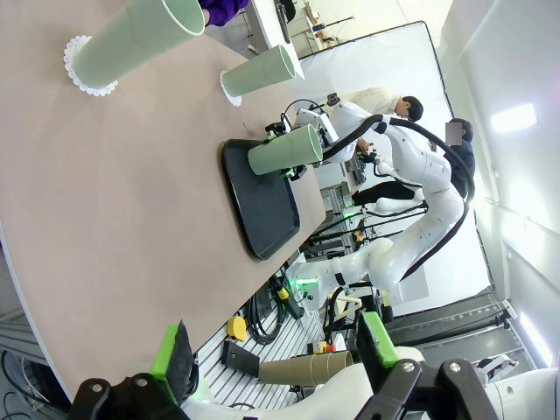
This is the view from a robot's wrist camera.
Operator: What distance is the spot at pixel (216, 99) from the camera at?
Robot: roughly 68.1cm
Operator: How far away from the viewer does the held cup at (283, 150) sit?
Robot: roughly 66.8cm
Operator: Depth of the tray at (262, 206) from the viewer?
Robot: roughly 78.4cm
